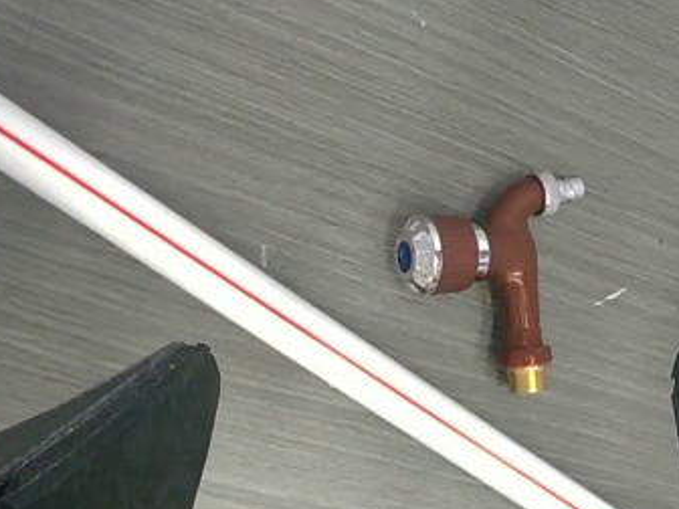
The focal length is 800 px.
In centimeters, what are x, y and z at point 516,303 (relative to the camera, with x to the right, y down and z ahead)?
(8.7, 2.4, 38.1)

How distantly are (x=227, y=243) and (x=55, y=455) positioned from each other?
10.93 inches

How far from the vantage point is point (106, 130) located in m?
0.364

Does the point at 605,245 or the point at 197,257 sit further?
the point at 605,245

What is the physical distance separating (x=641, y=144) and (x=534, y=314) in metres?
0.128

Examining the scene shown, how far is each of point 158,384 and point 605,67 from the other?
373 millimetres

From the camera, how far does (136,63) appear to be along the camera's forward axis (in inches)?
14.55

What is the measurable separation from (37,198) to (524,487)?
0.256 metres

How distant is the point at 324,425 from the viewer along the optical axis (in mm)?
373

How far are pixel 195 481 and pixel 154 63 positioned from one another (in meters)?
0.266

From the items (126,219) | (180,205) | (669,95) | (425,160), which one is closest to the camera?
(126,219)

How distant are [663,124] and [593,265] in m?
0.097

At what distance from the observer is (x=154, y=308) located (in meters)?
0.361

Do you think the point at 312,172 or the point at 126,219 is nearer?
the point at 126,219

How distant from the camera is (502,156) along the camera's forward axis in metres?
0.409

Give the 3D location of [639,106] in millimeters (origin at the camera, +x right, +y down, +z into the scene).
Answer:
(170, -85, 433)

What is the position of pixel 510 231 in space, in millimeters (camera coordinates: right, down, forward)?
(83, -11, 380)

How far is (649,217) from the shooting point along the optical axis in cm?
42.8

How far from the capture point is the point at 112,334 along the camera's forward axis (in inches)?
14.01

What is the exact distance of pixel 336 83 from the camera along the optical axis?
0.391 m

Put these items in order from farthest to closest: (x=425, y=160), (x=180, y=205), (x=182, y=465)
(x=425, y=160) → (x=180, y=205) → (x=182, y=465)

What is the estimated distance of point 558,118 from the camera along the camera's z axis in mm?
419

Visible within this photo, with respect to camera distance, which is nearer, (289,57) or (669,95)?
(289,57)
